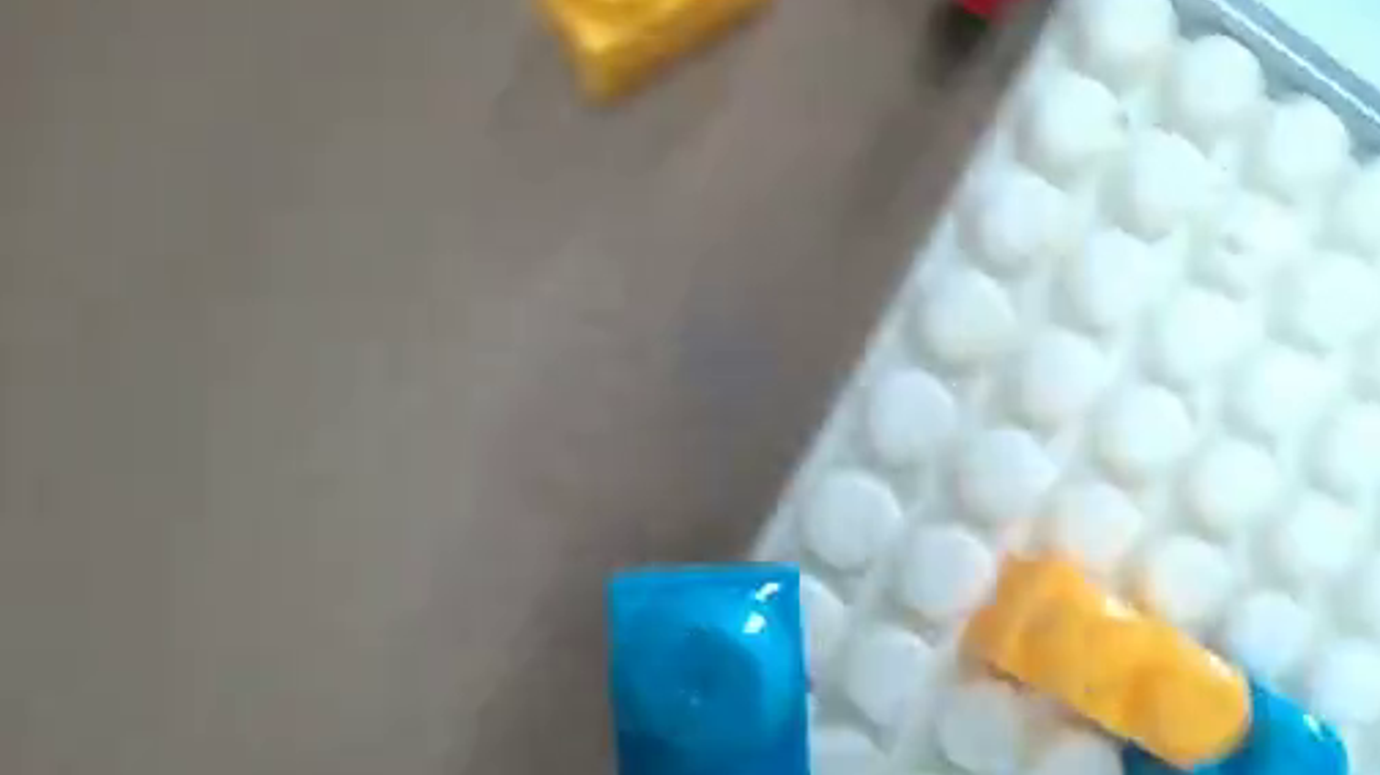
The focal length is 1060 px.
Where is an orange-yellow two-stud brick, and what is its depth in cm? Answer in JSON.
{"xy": [1047, 628], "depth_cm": 26.9}
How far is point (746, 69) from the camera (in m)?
0.315
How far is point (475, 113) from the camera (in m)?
0.305
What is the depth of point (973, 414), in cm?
29.6
